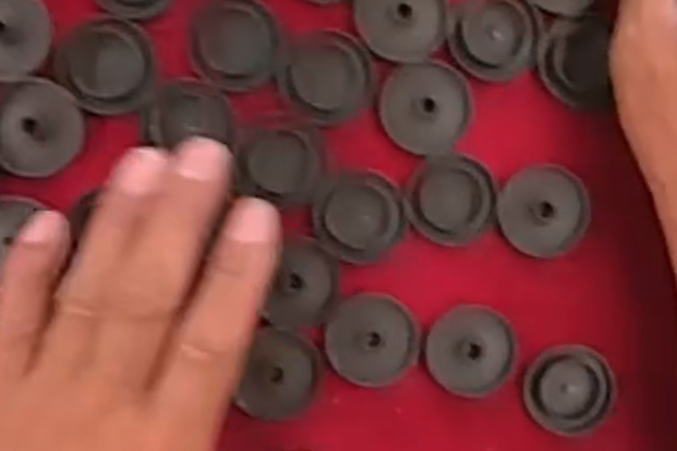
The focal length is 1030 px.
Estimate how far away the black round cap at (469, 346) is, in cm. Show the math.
Opposite edges: (422, 352), (515, 352)
Actual span ≈ 3.5 cm
Span in pixels = 515 − 422 = 93 px
Distance from the camera = focal length × actual span ÷ span in pixels = 1030 × 3.5 ÷ 93 = 38.8 cm
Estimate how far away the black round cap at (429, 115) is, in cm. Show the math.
Opposite edges: (376, 107), (472, 107)
Actual span ≈ 3.4 cm
Span in pixels = 472 − 376 = 96 px
Distance from the camera = focal length × actual span ÷ span in pixels = 1030 × 3.4 ÷ 96 = 36.5 cm
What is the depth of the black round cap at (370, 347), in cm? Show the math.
Opposite edges: (322, 339), (419, 339)
Actual span ≈ 3.5 cm
Span in pixels = 419 − 322 = 97 px
Distance from the camera = focal length × actual span ÷ span in pixels = 1030 × 3.5 ÷ 97 = 37.2 cm
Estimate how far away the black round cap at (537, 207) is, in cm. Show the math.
Opposite edges: (495, 212), (590, 212)
Actual span ≈ 3.5 cm
Span in pixels = 590 − 495 = 95 px
Distance from the camera = focal length × actual span ÷ span in pixels = 1030 × 3.5 ÷ 95 = 37.9 cm
